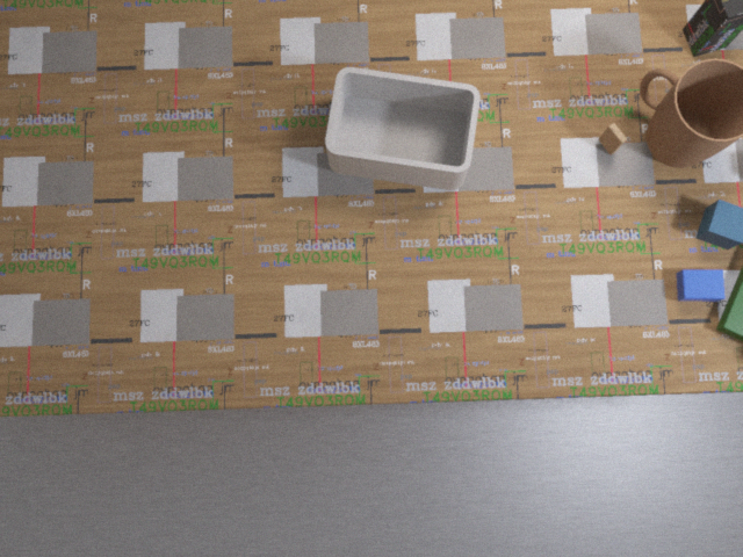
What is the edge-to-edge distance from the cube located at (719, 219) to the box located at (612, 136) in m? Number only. 0.132
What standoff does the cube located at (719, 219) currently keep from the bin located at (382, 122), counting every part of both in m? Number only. 0.298
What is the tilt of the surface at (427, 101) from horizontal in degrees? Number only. 89
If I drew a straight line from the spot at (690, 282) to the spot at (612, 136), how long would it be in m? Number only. 0.201
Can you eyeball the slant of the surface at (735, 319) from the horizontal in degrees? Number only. 1
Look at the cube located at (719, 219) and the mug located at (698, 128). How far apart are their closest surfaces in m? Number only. 0.051
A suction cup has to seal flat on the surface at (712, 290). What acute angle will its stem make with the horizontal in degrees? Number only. 90
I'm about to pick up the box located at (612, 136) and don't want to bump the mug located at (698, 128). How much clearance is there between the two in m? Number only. 0.036
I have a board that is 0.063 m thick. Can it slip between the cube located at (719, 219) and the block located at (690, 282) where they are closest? No
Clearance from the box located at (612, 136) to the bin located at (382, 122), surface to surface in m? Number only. 0.161
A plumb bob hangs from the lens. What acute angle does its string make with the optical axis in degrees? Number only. 10
